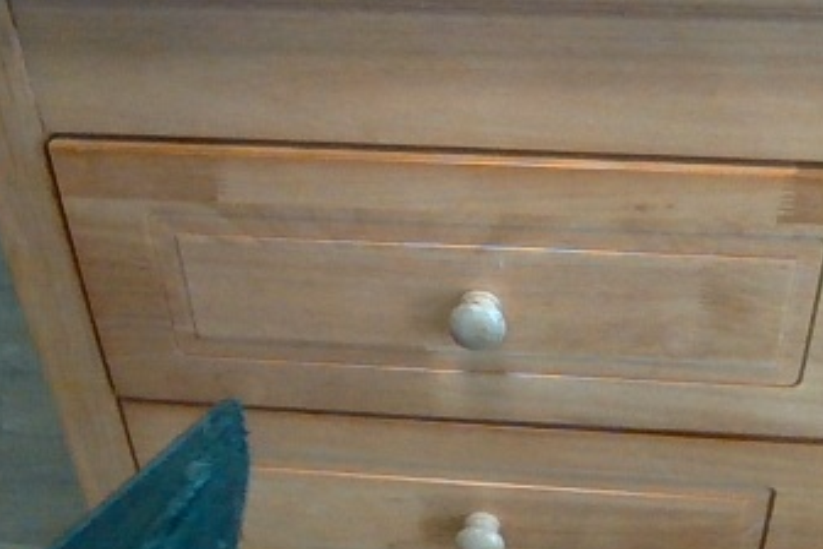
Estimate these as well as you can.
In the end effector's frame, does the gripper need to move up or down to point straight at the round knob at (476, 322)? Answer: down
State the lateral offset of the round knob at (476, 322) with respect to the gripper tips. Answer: left 1.2 centimetres
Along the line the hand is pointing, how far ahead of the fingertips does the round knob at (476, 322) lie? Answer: 26.1 centimetres
